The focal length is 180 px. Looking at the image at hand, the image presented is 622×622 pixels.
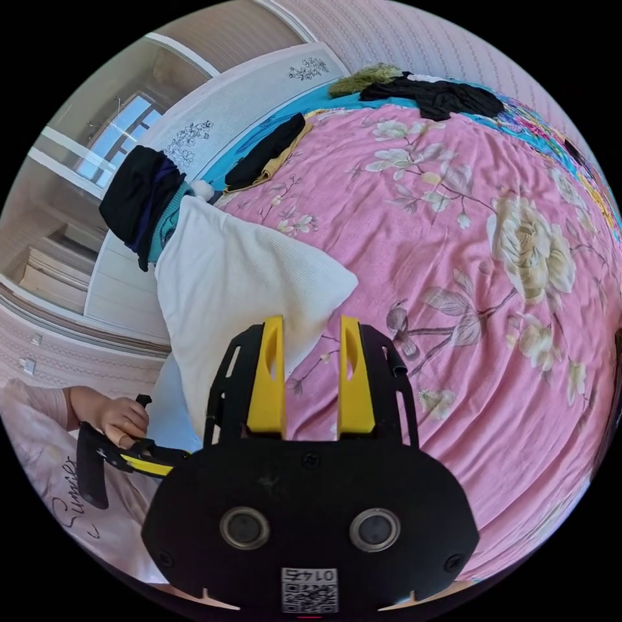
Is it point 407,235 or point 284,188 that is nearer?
point 407,235

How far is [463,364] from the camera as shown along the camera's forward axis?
0.186m

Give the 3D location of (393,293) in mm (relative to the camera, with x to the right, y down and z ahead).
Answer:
(120, -35, 252)

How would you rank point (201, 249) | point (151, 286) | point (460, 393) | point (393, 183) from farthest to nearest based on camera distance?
1. point (151, 286)
2. point (201, 249)
3. point (393, 183)
4. point (460, 393)

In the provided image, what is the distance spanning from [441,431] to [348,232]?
1.176ft

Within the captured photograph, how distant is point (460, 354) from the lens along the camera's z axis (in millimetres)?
191

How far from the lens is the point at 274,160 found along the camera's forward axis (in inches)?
20.15

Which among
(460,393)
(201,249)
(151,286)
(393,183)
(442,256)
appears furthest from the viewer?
(151,286)

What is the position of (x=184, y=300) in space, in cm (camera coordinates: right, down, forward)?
(-34.2, -4.3, 41.1)

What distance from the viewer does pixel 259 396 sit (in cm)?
6.8

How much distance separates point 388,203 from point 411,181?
0.291 ft

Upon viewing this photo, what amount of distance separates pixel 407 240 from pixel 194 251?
508mm

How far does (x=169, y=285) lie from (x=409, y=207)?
2.141 ft

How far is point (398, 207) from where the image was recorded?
0.947 feet

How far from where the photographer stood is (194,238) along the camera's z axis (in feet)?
1.379

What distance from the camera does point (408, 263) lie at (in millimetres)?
254

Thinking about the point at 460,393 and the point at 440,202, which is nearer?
the point at 460,393

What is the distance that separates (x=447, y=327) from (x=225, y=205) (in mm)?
787

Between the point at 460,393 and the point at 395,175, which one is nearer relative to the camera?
the point at 460,393

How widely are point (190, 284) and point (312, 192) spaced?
0.392 metres

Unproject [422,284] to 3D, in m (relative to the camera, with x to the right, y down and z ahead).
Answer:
(0.161, -0.048, 0.234)

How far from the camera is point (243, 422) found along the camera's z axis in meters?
0.059

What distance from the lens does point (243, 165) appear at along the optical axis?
0.564m
